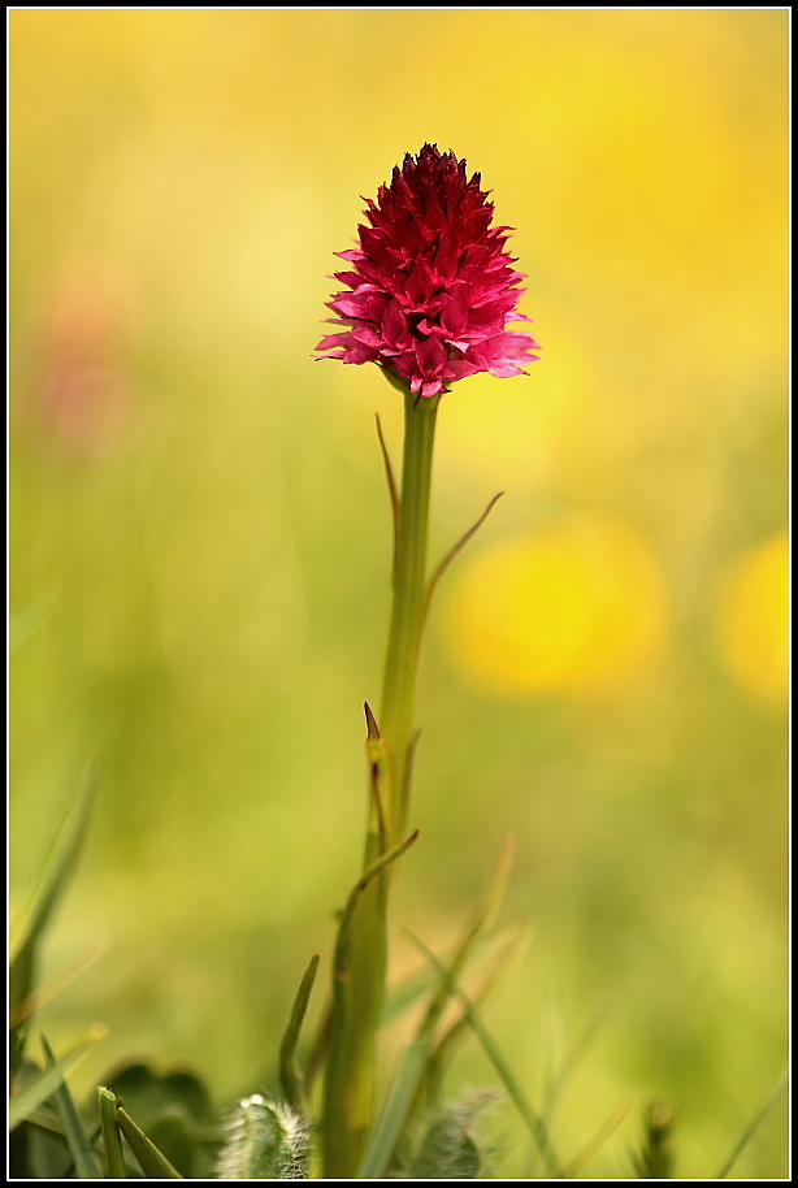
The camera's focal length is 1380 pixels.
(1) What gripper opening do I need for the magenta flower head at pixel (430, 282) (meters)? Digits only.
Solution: 0.022
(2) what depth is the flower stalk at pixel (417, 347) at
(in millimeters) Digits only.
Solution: 123
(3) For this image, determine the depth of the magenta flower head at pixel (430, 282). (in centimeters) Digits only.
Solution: 12.4
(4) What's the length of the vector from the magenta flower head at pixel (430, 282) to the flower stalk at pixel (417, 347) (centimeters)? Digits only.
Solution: 0.6
